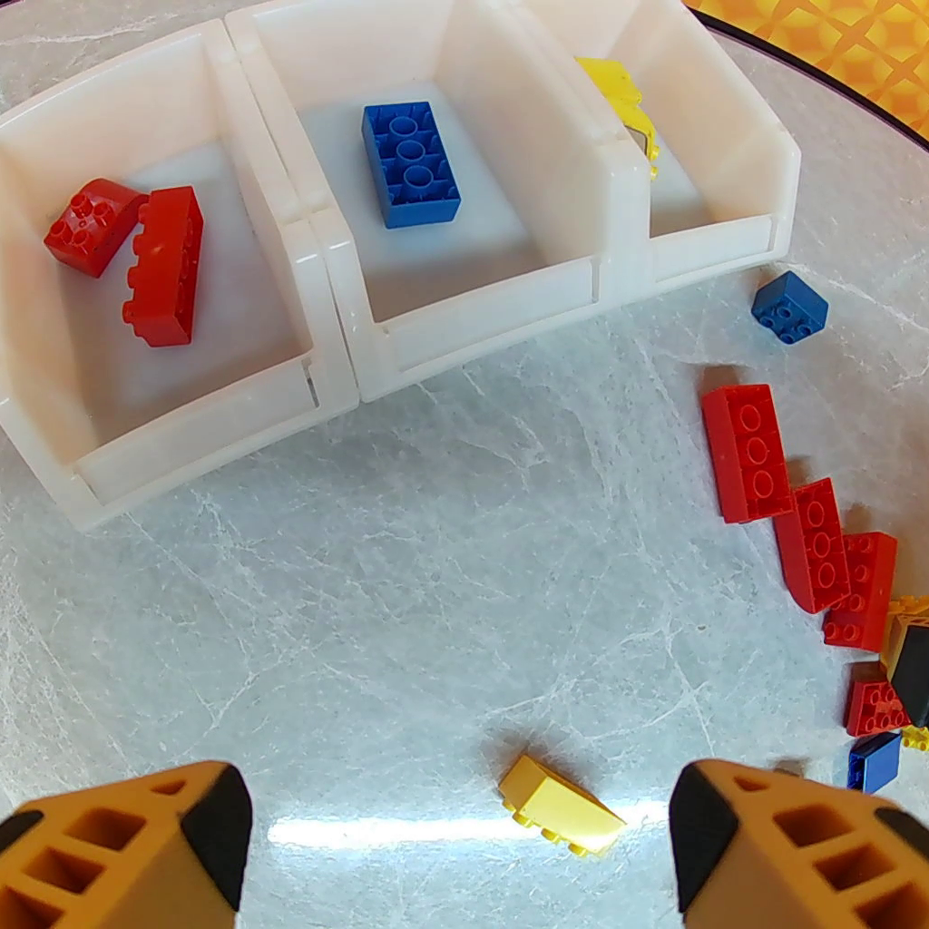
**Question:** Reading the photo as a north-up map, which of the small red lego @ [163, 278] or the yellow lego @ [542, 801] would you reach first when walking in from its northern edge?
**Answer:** The small red lego

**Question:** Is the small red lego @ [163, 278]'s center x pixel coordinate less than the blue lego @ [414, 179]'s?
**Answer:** Yes

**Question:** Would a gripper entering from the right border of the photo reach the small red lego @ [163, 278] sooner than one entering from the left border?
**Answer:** No

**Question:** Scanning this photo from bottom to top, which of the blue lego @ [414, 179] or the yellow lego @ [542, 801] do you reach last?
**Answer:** The blue lego

